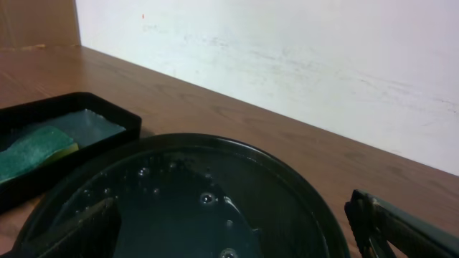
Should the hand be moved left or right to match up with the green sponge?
left
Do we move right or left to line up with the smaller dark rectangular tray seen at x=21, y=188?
left
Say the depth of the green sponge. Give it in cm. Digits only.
33.2
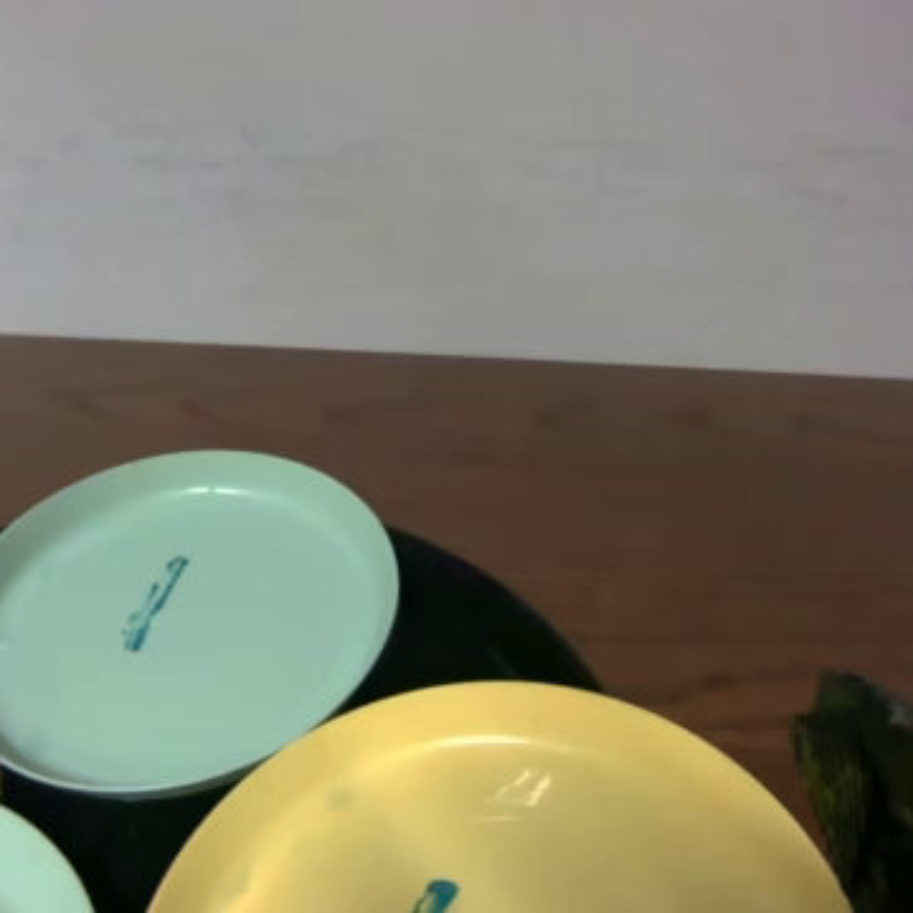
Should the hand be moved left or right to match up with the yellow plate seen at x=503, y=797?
right
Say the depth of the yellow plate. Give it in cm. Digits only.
26.9
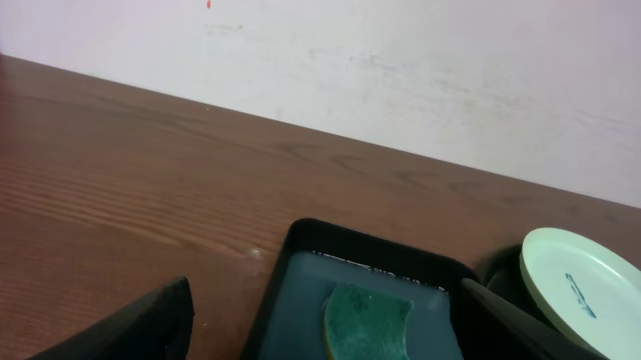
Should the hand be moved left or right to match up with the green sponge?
right
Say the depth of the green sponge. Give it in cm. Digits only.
26.1
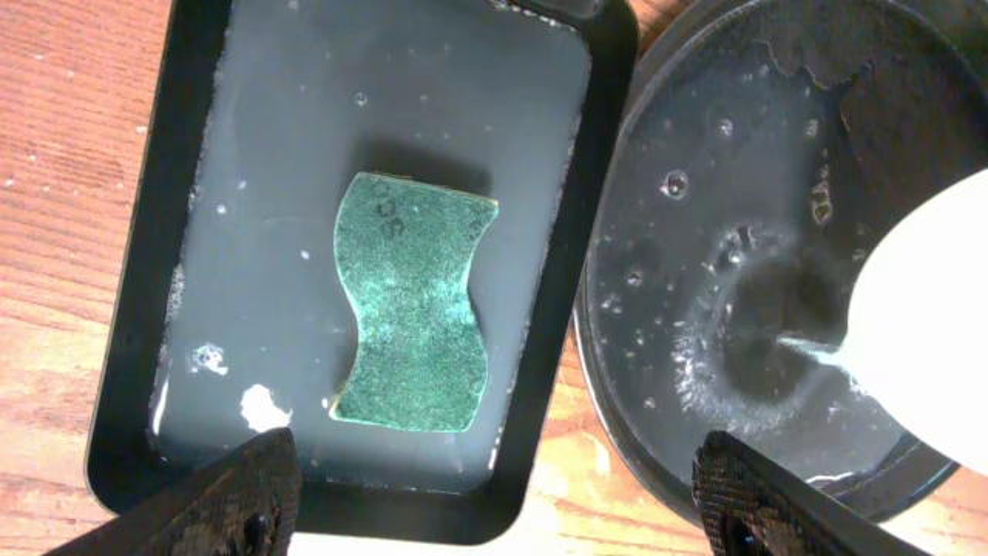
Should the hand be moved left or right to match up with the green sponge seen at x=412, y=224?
left
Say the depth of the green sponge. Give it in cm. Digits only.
22.5
